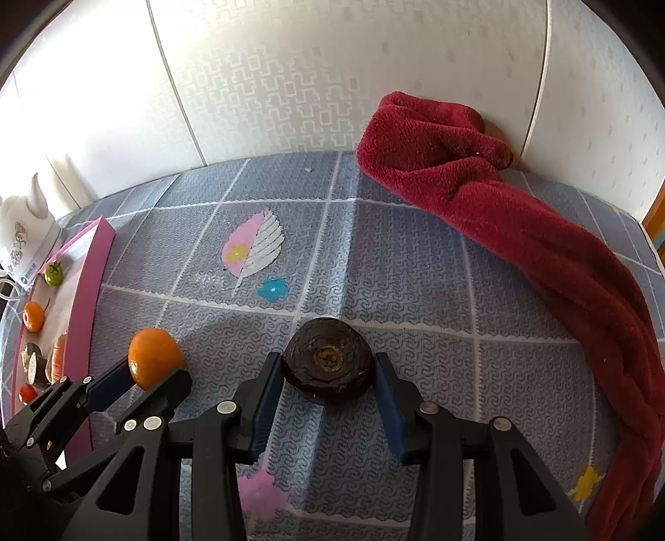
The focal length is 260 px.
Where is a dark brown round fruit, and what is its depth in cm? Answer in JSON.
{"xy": [326, 357], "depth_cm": 11.0}
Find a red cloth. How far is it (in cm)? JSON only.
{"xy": [430, 151], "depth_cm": 13.8}
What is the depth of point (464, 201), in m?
0.134
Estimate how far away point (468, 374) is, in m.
0.116
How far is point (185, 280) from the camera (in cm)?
17.2
